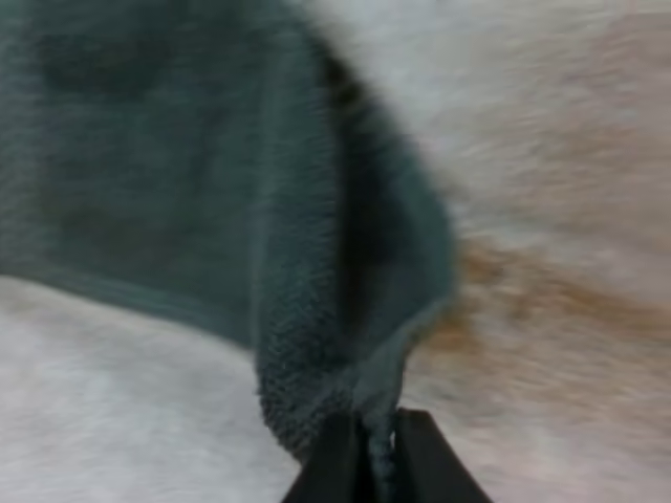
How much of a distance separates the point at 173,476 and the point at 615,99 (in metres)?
0.224

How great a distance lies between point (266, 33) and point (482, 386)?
0.504ft

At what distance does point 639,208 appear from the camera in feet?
0.753

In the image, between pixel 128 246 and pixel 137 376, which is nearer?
pixel 128 246

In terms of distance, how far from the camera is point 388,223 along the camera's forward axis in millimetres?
170

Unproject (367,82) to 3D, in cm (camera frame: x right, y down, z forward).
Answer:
(0.8, -5.9, 21.0)

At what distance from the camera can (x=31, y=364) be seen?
267 millimetres

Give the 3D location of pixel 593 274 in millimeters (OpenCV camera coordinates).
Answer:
(92, 5, 235)

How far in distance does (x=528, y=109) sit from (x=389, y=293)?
0.100 meters

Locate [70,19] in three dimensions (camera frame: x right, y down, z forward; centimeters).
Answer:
(-7.4, -6.6, 17.5)

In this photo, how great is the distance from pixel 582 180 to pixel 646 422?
0.095m

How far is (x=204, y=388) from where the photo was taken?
10.23 inches

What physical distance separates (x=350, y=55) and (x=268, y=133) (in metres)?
0.068

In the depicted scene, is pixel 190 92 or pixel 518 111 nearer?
pixel 190 92

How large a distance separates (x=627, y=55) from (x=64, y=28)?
0.586 feet

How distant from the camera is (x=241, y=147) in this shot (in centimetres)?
17.1

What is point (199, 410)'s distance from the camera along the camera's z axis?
10.29 inches

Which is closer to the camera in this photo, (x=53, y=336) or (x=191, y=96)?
(x=191, y=96)

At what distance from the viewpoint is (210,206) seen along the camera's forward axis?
0.570ft

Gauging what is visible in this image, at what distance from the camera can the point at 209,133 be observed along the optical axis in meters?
0.172

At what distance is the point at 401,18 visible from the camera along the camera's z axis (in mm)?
229
